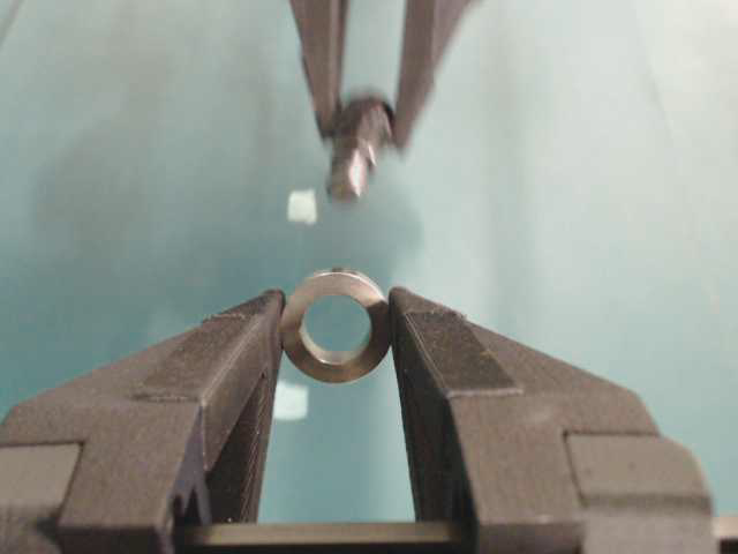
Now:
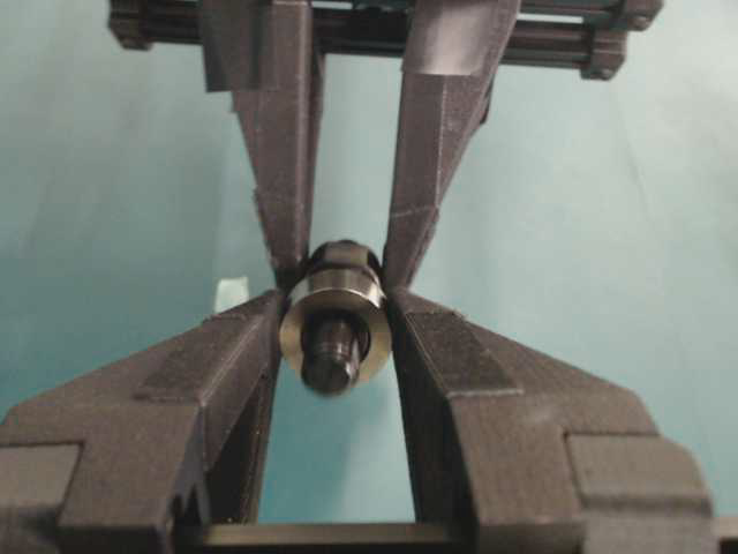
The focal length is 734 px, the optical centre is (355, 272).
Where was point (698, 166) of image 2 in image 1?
[707, 98]
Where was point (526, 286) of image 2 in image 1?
[546, 196]
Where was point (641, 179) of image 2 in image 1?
[653, 109]
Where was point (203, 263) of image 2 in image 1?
[269, 175]
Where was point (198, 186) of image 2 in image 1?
[262, 113]
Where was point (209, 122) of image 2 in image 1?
[269, 62]
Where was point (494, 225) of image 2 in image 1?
[518, 146]
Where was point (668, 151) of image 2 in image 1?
[679, 85]
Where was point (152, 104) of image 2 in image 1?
[221, 47]
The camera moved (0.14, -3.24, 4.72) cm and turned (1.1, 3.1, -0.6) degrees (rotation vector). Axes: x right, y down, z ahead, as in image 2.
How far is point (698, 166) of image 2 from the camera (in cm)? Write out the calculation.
Same point in image 1: (707, 98)
Lens distortion: small
Corrected for the turn = (707, 98) rotated by (-1.1, -3.1, 0.6) degrees = (660, 120)
Disparity in y = 120 − 166 = -46 px
Pixels from centre = 120 − 272 = -152 px
Depth = (focal length × move down − pixels from centre × move ahead) ÷ disparity = (734 × (-3.24) − (-152) × 4.72) ÷ (-46) = (-2378.16 − (-717.44)) ÷ (-46) = -1660.72 ÷ (-46) = 36.1 cm
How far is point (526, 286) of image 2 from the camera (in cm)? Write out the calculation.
Same point in image 1: (546, 196)
Lens distortion: small
Corrected for the turn = (546, 196) rotated by (-1.1, -3.1, 0.6) degrees = (505, 213)
Disparity in y = 213 − 286 = -73 px
Pixels from centre = 213 − 272 = -59 px
Depth = (focal length × move down − pixels from centre × move ahead) ÷ disparity = (734 × (-3.24) − (-59) × 4.72) ÷ (-73) = (-2378.16 − (-278.48)) ÷ (-73) = -2099.68 ÷ (-73) = 28.8 cm
